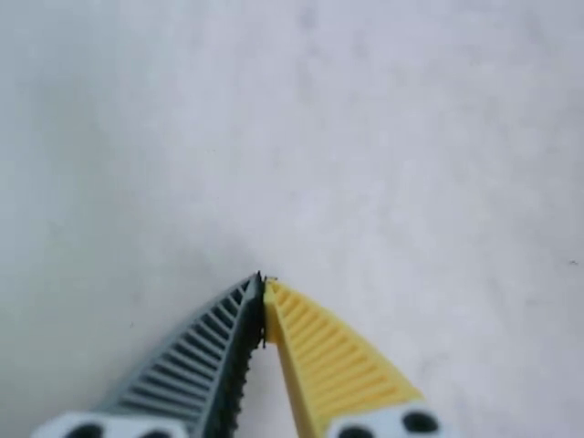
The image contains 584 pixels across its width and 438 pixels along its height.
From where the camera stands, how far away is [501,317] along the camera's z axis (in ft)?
0.450

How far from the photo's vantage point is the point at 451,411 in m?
0.134

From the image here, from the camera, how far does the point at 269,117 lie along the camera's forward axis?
0.158 meters

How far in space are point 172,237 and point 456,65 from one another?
0.404 ft

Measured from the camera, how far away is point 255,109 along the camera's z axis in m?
0.159

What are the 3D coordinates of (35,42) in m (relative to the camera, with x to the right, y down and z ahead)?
(-0.110, -0.076, 0.175)

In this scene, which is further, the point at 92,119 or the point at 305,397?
the point at 92,119

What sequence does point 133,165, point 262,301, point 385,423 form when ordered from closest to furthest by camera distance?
point 385,423
point 262,301
point 133,165

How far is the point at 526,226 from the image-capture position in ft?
0.462

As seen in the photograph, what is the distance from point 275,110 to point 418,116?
0.175ft

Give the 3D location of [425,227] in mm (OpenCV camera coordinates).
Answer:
(46, 2, 145)

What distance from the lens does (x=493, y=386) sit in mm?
134

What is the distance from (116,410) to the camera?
76 mm

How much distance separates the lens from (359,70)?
0.513 ft

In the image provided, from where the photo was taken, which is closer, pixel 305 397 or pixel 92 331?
pixel 305 397

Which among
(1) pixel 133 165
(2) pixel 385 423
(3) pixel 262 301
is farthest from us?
(1) pixel 133 165

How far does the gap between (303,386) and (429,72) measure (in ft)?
0.401

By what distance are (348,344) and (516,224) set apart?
0.083m

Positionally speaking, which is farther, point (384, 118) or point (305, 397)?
point (384, 118)

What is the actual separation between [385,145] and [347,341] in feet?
0.266

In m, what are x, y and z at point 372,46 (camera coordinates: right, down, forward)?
(0.030, -0.067, 0.157)

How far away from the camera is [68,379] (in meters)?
0.152

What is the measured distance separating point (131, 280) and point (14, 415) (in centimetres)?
6.7
